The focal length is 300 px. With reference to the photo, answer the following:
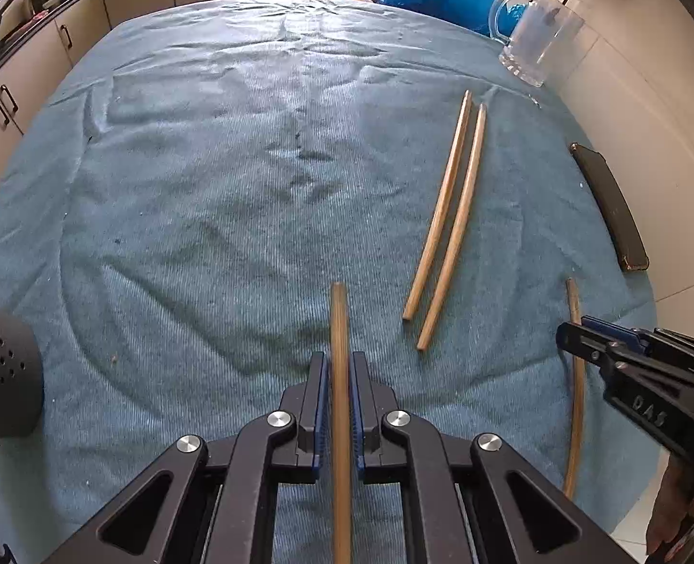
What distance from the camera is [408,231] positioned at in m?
0.160

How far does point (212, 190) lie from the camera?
0.146 meters

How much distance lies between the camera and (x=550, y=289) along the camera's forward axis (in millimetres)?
170

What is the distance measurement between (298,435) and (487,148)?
23.8 cm

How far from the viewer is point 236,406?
4.51 inches

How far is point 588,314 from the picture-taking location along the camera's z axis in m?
0.172

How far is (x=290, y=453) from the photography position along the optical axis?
0.070m

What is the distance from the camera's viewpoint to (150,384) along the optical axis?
0.355 ft

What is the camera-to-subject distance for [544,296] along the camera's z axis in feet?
0.547

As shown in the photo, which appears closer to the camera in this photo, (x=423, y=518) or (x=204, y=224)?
(x=423, y=518)

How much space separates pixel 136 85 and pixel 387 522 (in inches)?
14.28

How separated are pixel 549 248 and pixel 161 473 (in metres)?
0.249

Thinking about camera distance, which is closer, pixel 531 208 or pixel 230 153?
pixel 230 153

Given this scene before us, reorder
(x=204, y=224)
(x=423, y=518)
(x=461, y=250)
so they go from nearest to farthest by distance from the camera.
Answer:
(x=423, y=518)
(x=204, y=224)
(x=461, y=250)

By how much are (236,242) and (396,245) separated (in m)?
0.083

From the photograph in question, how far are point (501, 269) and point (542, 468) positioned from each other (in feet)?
0.433

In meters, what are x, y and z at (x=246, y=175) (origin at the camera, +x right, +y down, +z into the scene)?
(-0.057, -0.060, 0.153)

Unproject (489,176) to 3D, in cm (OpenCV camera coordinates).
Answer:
(10.7, -7.9, 19.2)

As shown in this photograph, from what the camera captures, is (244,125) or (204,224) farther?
(244,125)

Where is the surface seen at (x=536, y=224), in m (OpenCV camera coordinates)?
(0.144, -0.043, 0.187)

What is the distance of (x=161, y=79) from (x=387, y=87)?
0.198 meters

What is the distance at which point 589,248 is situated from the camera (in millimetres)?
197

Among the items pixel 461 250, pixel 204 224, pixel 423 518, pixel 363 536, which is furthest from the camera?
pixel 461 250
